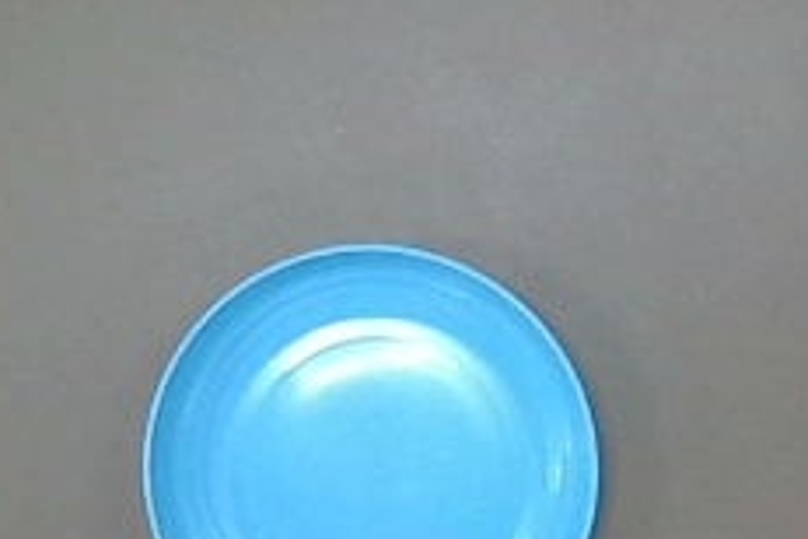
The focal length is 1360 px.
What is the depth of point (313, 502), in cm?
60.8
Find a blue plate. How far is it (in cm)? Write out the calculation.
Pixel: (372, 456)
Opposite edges: (145, 470), (596, 470)
Apparent size = 596 - 145 = 451 px
Real size ~ 19.7 cm
Depth = focal length * real size / apparent size = 1360 * 19.7 / 451 = 59.4 cm
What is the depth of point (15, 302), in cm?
60.6
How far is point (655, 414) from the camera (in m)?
0.62
